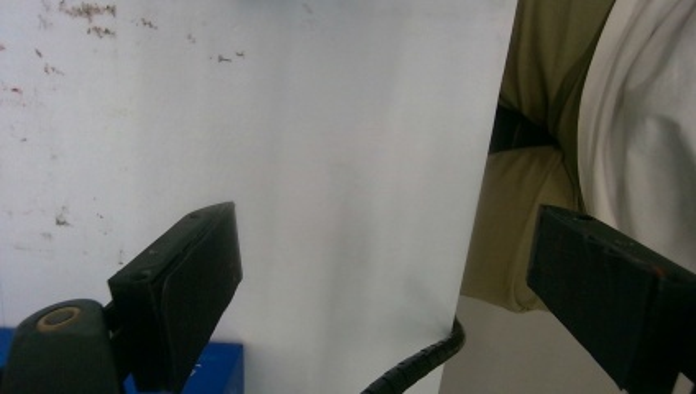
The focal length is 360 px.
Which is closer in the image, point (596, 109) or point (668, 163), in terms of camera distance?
point (668, 163)

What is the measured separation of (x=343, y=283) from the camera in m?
0.237

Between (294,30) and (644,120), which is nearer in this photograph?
(294,30)

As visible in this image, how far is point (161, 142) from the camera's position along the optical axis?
0.213 m

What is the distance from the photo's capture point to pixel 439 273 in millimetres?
237

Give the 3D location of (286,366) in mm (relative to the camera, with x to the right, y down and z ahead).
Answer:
(-43, 119, 249)

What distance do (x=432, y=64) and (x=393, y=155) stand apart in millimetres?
57

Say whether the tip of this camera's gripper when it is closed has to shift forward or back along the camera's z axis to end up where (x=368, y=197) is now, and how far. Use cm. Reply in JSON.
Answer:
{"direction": "forward", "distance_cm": 11.1}

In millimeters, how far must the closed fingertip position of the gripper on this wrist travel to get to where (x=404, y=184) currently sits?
114

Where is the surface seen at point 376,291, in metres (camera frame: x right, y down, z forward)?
(0.019, 0.063, 0.239)

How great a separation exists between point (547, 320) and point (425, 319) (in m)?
0.955

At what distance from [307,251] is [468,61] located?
0.500 feet

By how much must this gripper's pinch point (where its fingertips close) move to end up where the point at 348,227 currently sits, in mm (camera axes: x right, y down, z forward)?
(-9, 12, 115)

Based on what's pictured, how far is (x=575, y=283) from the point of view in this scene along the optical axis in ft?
0.257

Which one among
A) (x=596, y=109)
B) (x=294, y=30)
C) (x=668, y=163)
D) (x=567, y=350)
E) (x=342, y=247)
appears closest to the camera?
(x=294, y=30)

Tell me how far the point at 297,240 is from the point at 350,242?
34 millimetres

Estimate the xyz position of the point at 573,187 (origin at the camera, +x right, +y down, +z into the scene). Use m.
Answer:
(0.218, -0.009, 0.343)

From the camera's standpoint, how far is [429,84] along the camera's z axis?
0.211 m

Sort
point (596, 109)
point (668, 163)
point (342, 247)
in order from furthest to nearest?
point (596, 109) > point (668, 163) > point (342, 247)

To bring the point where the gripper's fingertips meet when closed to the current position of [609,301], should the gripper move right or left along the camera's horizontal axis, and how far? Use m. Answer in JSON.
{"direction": "right", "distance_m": 0.042}

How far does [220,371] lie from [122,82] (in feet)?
0.596

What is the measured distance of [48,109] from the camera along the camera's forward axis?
0.678ft

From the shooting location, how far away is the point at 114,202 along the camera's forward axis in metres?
0.220

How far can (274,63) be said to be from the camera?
0.675 ft

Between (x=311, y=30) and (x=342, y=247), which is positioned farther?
(x=342, y=247)

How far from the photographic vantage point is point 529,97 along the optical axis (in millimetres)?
368
